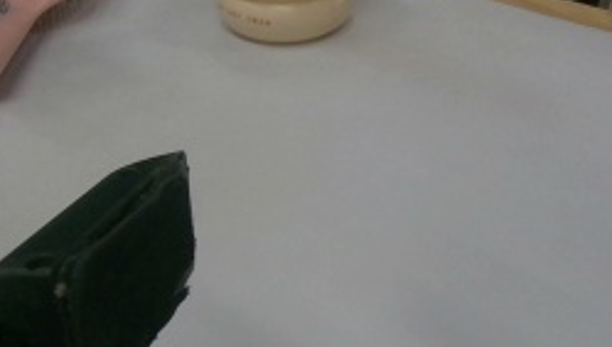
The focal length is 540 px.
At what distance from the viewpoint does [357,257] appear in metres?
0.23

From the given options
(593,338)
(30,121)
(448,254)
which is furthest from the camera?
(30,121)

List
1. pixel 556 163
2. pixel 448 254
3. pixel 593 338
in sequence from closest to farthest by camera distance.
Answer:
pixel 593 338, pixel 448 254, pixel 556 163

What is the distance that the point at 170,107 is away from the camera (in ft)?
1.09

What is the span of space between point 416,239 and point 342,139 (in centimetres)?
8.3

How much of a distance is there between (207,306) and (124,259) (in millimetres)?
154

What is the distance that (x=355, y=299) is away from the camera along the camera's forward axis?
217 millimetres

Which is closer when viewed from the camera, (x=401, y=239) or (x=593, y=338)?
(x=593, y=338)

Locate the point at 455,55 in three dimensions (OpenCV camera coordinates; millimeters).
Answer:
(108, -85, 371)

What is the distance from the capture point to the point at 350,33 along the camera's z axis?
1.322 feet

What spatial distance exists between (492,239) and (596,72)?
0.19 metres

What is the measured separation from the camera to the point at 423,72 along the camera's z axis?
1.160ft

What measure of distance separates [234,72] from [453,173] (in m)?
0.17

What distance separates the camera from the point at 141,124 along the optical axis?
31.8 centimetres

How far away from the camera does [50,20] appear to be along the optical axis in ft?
1.39

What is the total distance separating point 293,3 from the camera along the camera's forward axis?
367mm

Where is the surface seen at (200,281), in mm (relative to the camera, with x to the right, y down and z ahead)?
(-43, 44, 229)

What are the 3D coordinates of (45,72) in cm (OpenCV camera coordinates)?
(-17.0, -6.7, 37.0)

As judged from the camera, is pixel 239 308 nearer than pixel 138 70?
Yes

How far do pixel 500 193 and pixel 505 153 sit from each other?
0.109 feet

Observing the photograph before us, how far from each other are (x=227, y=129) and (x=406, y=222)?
0.12m

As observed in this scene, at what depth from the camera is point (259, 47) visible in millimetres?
388

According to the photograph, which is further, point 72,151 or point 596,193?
point 72,151
